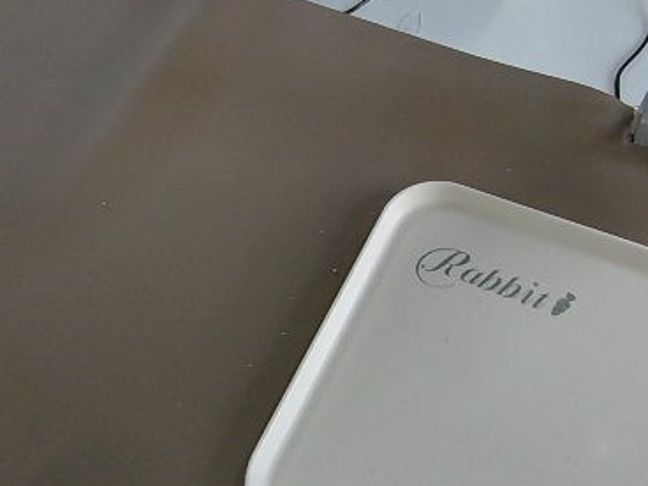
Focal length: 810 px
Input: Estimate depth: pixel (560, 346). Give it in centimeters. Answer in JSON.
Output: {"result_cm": 42.9}
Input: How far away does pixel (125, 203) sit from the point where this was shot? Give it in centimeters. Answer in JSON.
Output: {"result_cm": 51.3}
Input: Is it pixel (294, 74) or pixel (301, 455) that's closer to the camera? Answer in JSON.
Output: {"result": "pixel (301, 455)"}
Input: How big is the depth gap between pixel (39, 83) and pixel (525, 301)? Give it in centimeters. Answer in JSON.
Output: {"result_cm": 13.0}
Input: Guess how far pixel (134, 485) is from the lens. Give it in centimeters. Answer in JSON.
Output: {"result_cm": 42.2}
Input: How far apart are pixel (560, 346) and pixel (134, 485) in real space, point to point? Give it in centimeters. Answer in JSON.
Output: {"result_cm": 23.0}
